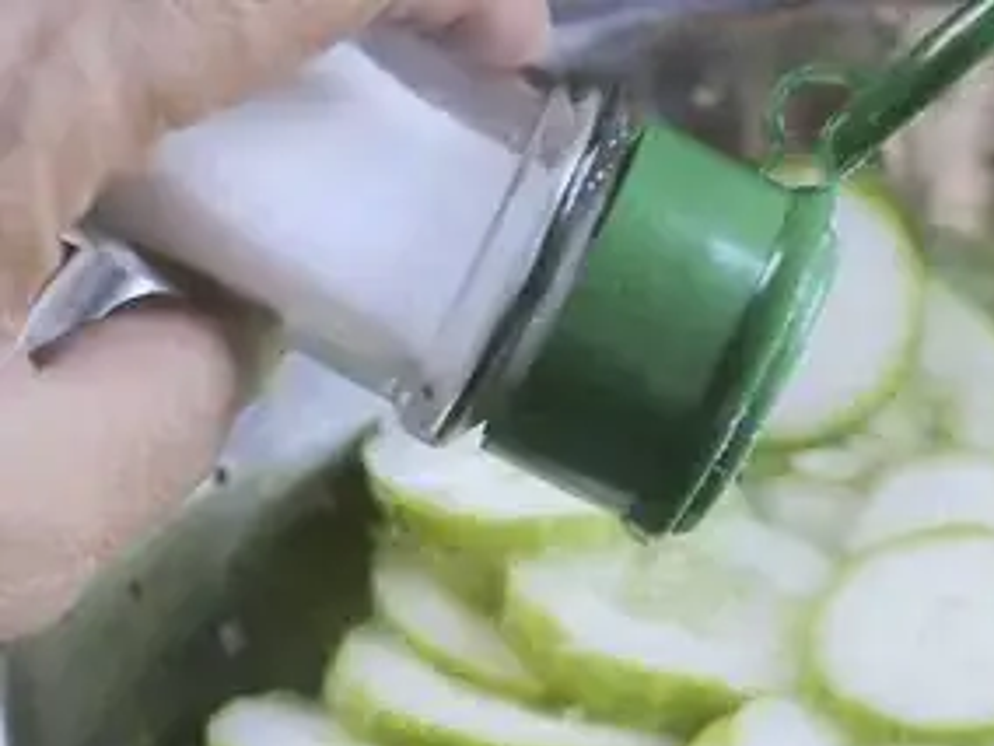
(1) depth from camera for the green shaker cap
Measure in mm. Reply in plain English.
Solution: 421 mm, roughly.
